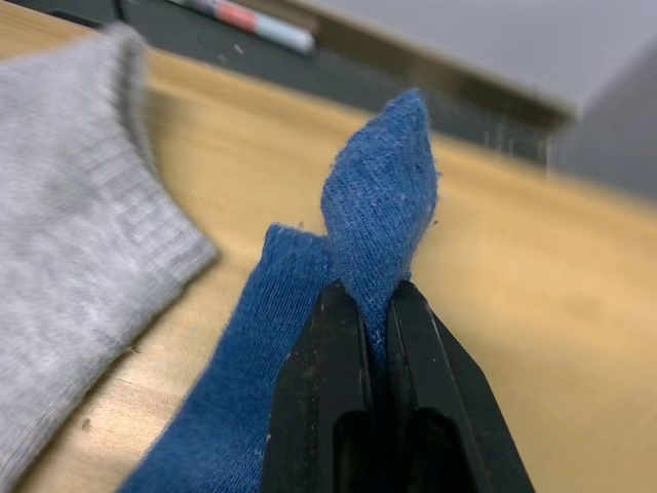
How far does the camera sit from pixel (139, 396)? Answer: I'd say 100 millimeters.
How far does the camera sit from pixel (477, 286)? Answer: I'd say 124 millimeters.
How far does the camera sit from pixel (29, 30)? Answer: I'd say 144 millimeters.
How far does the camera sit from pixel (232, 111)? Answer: I'd say 141 millimeters.
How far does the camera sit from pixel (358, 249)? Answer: I'd say 82 millimeters.
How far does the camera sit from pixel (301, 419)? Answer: I'd say 61 millimeters.
